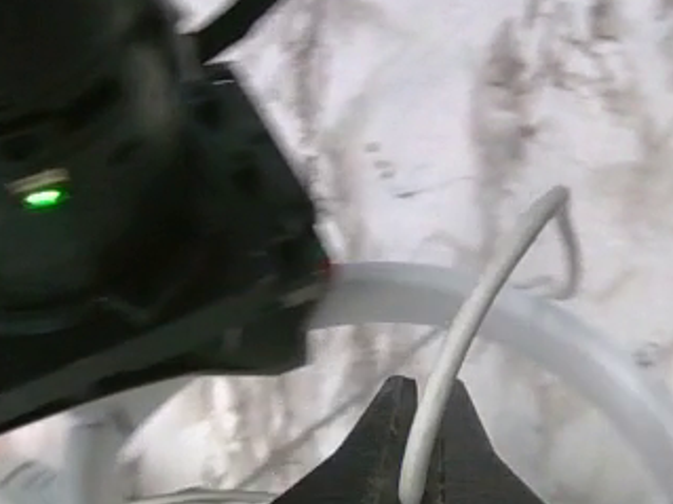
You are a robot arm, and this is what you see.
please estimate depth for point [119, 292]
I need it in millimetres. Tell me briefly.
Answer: From the viewpoint of this photo, point [119, 292] is 179 mm away.
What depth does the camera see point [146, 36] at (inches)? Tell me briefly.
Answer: Point [146, 36] appears at a camera distance of 5.9 in.
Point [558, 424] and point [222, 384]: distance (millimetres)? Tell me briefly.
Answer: The 3D distance between point [558, 424] and point [222, 384] comes to 184 mm.
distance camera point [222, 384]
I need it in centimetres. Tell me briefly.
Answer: Point [222, 384] is at a depth of 50.4 cm.
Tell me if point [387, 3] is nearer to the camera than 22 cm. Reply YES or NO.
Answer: NO.
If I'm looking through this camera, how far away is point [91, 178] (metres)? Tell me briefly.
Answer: From the lens, point [91, 178] is about 0.154 m away.
